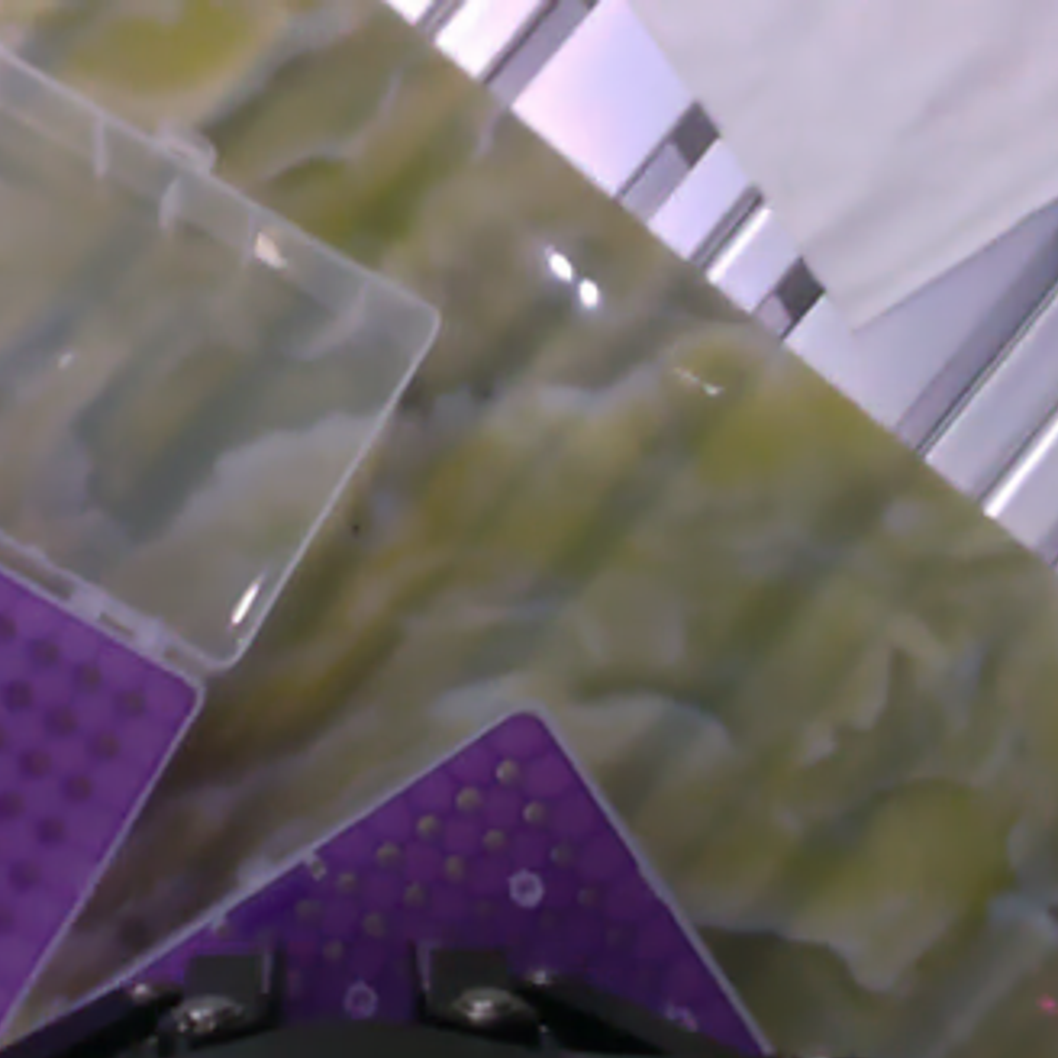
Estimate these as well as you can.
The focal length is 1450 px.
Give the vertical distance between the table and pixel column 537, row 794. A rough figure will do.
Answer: Approx. 44 millimeters
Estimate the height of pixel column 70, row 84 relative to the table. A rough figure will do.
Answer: Approx. 0 millimeters
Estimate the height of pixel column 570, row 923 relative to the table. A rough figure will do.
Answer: Approx. 44 millimeters
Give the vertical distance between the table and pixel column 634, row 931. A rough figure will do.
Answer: Approx. 44 millimeters
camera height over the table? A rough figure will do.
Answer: Approx. 310 millimeters
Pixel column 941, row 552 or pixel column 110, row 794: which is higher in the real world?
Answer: Pixel column 110, row 794
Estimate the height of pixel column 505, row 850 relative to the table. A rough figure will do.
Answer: Approx. 44 millimeters
